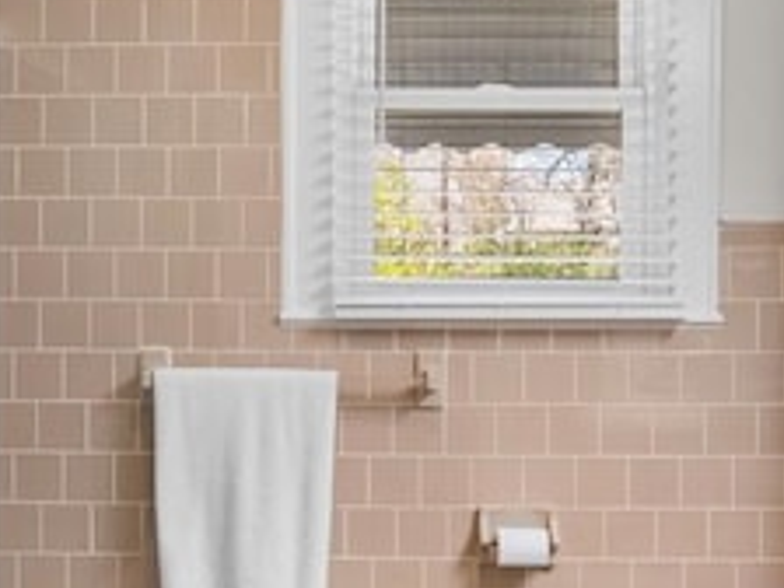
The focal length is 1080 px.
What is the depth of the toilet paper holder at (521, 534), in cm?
221.3
